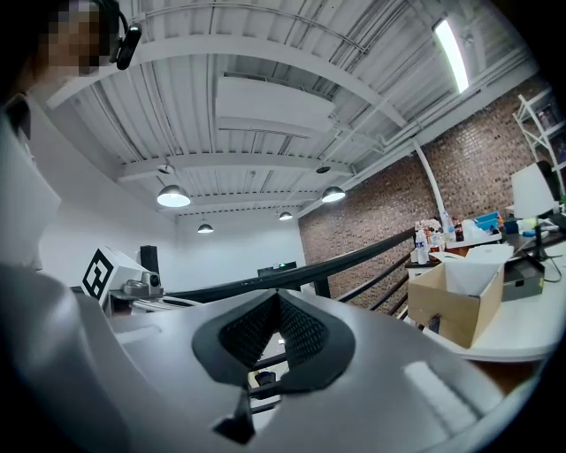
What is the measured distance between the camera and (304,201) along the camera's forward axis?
6.22 metres

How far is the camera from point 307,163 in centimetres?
288.6

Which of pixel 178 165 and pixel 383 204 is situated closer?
pixel 178 165

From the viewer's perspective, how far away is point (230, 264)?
5300mm

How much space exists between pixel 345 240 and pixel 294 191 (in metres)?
2.31

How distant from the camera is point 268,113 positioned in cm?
138.9

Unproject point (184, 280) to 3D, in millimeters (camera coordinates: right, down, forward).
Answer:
(-3823, 2290, 4486)

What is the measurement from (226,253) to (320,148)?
5044 millimetres

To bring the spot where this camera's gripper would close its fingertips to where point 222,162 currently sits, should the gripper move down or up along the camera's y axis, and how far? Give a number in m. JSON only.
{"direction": "up", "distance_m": 1.189}

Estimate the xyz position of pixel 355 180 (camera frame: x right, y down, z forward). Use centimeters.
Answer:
(216.0, -120.9, 343.7)

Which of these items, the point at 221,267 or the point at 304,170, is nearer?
the point at 304,170

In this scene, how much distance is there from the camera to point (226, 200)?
13.408 feet

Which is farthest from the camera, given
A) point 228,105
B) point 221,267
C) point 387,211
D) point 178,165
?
point 221,267

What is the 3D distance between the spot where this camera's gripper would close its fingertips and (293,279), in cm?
48.0

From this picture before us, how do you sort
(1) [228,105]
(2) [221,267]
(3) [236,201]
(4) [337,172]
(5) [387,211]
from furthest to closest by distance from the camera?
(2) [221,267] → (3) [236,201] → (4) [337,172] → (5) [387,211] → (1) [228,105]

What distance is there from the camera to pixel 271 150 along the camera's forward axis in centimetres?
256.1

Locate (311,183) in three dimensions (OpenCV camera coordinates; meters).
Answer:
(1.106, -1.361, 4.421)

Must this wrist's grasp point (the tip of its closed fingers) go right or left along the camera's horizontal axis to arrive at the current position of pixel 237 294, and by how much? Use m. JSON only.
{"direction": "left", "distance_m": 0.153}

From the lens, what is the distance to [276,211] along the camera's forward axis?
6.39 metres

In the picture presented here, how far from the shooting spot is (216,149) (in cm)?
220.1

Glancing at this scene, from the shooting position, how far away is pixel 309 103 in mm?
1296

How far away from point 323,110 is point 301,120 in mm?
331

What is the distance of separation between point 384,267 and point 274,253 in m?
4.35

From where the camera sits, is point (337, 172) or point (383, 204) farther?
point (337, 172)

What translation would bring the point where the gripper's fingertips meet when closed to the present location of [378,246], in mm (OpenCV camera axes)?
(690, 107, 683)

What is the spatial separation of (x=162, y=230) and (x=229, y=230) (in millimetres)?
2610

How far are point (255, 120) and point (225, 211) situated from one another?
15.444 feet
